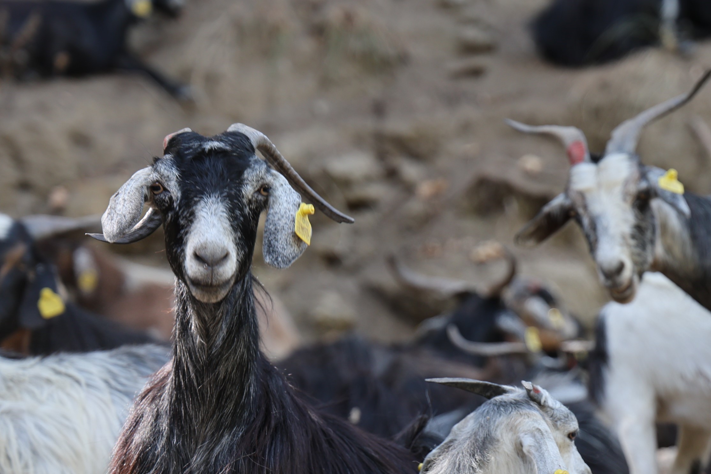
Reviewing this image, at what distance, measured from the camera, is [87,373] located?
1155cm

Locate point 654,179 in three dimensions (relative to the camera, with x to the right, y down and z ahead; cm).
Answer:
(138, -27, 1110)

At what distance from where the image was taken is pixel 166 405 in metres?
7.73

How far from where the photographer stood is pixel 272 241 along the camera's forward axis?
7420mm

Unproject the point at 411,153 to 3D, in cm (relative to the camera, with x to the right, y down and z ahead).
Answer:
(57, -86, 2485)

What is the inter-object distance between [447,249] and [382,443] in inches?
563

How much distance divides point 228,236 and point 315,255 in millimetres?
16863

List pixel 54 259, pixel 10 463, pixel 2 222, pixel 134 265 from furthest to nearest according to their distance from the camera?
pixel 134 265, pixel 54 259, pixel 2 222, pixel 10 463

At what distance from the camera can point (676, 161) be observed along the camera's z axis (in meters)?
22.9

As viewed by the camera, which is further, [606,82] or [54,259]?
[606,82]

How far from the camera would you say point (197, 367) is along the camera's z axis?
7.53 metres

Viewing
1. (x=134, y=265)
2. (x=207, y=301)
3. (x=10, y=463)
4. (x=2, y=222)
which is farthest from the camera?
(x=134, y=265)

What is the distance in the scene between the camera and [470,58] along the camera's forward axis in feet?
86.4

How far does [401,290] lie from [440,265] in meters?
0.50

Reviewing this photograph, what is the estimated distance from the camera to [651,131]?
918 inches

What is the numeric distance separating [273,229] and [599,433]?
23.0 ft

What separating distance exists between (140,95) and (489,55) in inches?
170

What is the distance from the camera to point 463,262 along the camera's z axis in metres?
22.8

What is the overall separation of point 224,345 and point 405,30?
19248 millimetres

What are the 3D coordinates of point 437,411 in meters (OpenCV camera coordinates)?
(0.49, 1.03, 14.28)

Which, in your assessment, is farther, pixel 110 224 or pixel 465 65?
pixel 465 65

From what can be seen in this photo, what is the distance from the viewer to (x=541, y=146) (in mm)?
24096

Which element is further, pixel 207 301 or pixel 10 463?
pixel 10 463
